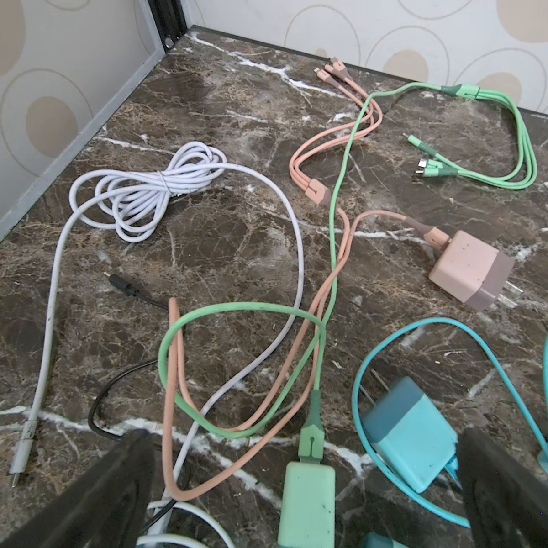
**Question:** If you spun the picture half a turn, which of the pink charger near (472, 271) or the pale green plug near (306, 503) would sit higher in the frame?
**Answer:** the pale green plug

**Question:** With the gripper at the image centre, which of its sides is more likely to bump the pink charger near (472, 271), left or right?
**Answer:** right

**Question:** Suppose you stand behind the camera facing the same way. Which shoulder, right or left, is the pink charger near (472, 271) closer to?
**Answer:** right

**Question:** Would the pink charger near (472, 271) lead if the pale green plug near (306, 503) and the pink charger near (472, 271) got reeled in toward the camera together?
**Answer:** no

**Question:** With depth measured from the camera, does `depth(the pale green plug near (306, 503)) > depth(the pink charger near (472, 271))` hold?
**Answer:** no

